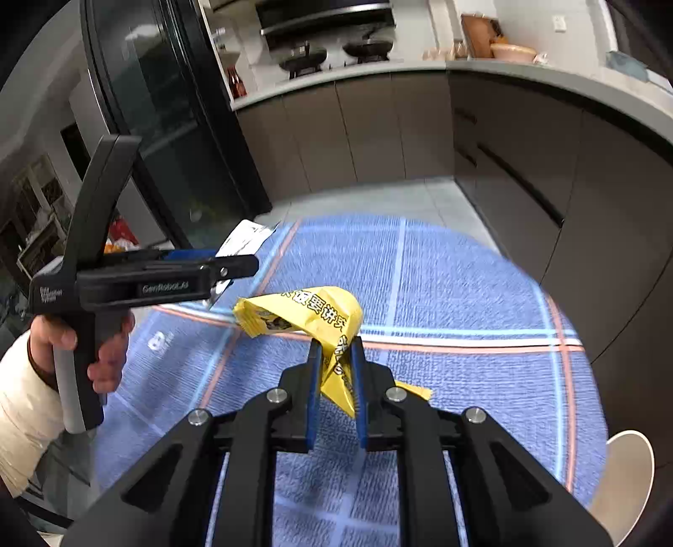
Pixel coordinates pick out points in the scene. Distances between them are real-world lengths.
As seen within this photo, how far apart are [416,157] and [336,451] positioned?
1537 millimetres

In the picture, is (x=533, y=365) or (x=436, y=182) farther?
(x=436, y=182)

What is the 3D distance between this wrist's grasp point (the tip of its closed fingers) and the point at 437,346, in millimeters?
104

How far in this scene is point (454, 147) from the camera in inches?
49.39

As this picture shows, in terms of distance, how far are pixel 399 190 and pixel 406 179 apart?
0.093 meters

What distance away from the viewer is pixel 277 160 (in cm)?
144.6

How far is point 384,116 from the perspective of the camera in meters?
1.203

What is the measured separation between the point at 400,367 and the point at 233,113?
158.5cm

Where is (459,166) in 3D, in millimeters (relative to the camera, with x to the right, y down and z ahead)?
(697, -645, 1280)

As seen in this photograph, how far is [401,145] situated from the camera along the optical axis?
1.319 m

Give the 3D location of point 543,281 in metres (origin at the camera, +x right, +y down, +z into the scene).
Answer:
(0.637, 0.007, 0.620)

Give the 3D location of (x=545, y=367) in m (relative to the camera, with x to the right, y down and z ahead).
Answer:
(0.166, 0.071, 0.150)

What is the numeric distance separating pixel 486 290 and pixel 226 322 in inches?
10.67

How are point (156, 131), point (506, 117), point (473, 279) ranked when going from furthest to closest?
point (156, 131) > point (506, 117) > point (473, 279)

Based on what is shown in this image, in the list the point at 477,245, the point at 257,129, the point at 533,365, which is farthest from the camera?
the point at 257,129

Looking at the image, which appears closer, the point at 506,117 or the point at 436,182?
the point at 506,117

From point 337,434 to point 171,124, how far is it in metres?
1.721

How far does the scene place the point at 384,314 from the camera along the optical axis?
22.9 cm

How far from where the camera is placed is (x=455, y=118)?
110.6 cm

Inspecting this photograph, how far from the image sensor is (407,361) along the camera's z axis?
0.631ft

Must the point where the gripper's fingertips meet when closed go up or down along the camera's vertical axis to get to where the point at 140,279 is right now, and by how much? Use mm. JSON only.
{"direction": "up", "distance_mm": 36}

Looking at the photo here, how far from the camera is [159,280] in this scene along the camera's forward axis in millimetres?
119

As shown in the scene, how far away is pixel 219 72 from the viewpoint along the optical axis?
99.9cm

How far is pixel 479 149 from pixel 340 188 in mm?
881

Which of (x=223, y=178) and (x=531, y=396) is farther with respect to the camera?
(x=223, y=178)

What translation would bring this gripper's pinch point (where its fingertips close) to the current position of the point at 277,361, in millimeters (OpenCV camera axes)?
(-54, 36, 89)

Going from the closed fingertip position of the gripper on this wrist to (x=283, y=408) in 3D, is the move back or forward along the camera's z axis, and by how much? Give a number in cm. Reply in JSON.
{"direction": "back", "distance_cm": 5.7}
